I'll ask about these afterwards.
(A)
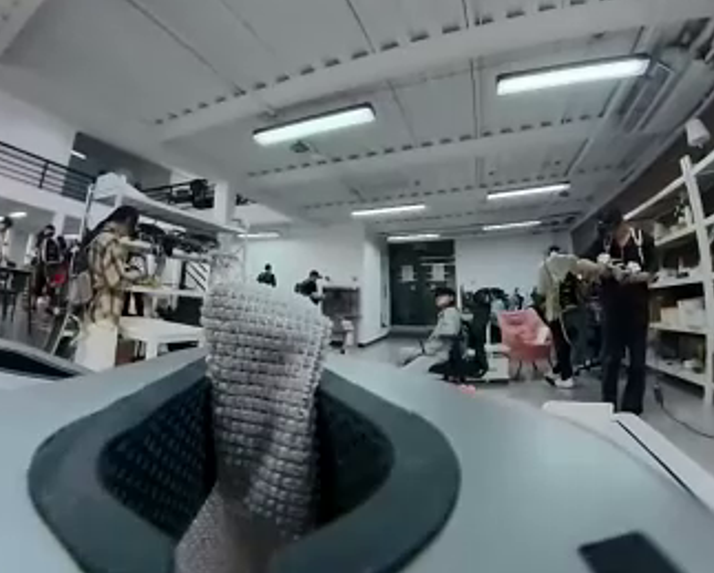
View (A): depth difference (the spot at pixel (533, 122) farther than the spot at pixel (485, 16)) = 172 cm
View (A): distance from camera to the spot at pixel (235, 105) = 279 cm
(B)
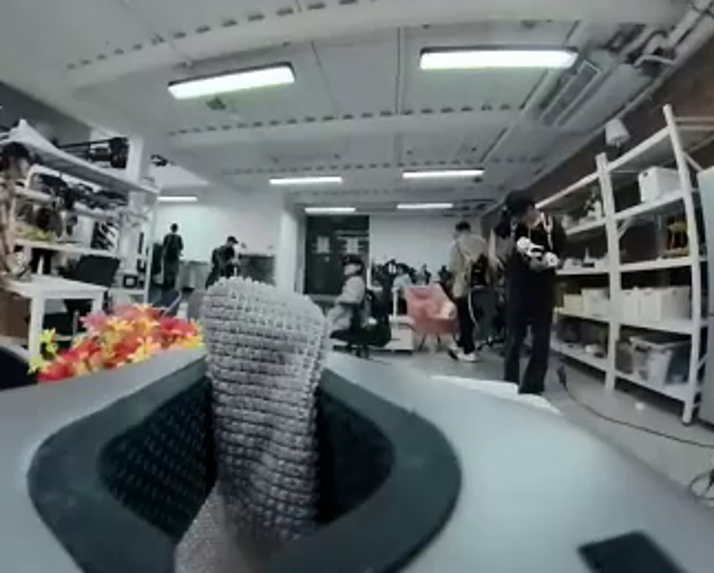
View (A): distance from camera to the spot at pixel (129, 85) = 233 cm
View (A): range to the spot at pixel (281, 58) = 230 cm
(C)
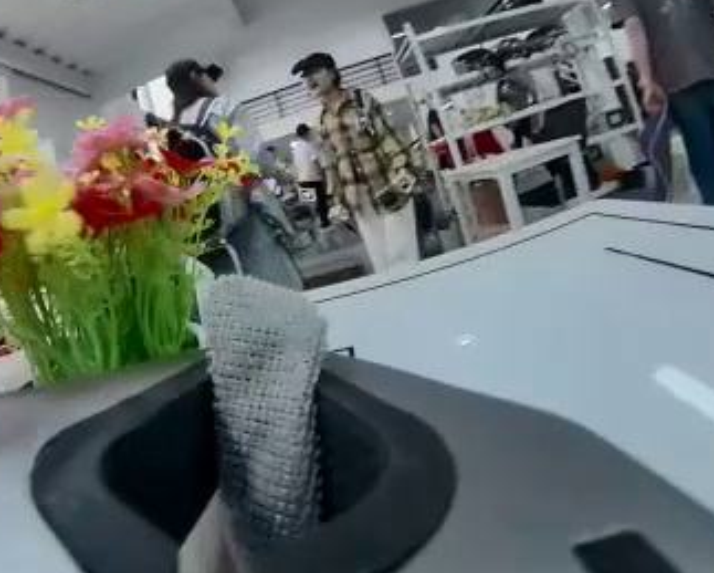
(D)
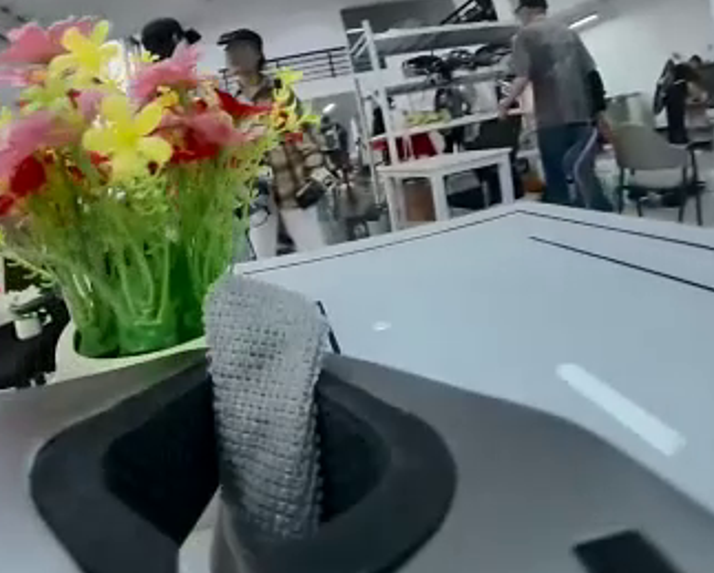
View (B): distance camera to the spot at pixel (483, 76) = 308 cm
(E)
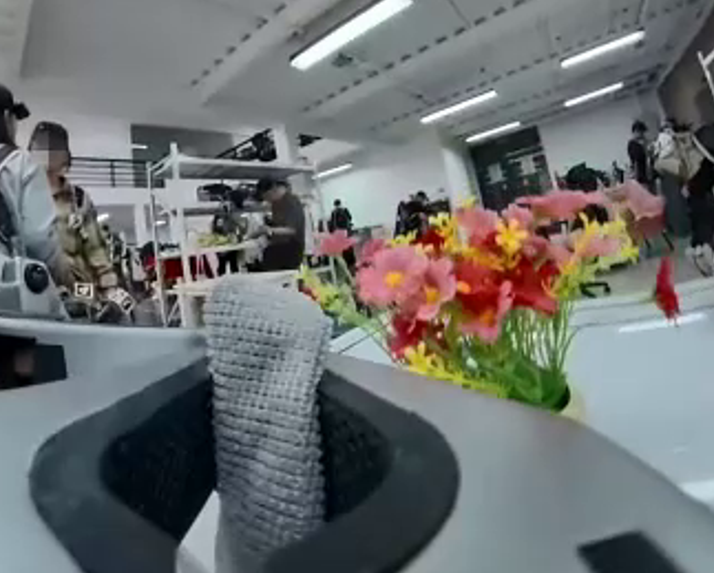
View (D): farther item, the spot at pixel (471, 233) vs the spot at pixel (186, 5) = the spot at pixel (186, 5)
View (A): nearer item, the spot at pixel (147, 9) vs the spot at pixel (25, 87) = the spot at pixel (147, 9)
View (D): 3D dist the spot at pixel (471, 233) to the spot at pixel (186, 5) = 401 cm
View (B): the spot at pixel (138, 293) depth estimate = 349 cm
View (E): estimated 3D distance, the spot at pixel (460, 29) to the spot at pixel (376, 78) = 126 cm
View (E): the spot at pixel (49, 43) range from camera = 149 cm
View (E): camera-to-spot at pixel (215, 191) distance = 309 cm
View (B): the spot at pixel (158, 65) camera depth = 215 cm
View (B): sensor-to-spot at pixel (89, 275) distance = 226 cm
